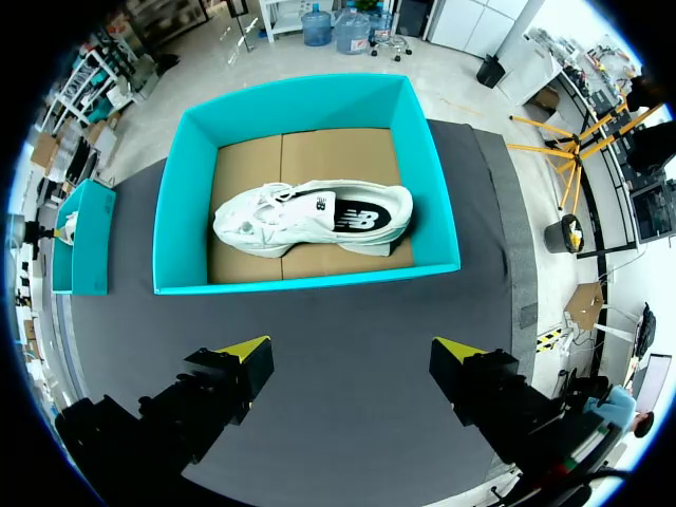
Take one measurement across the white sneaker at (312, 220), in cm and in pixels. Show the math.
Actual size ~ 7.7 cm
Edge pixels: (312, 181), (313, 243)
Apparent size = sqrt((313 - 312)**2 + (243 - 181)**2) = 62 px
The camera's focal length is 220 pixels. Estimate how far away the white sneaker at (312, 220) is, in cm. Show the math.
Depth = focal length * actual size / apparent size = 220 * 7.7 / 62 = 27.3 cm
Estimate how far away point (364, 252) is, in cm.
33.6
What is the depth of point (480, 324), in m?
0.35
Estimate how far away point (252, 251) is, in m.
0.32
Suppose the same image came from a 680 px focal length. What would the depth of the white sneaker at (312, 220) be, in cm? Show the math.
Depth = focal length * actual size / apparent size = 680 * 7.7 / 62 = 84.5 cm
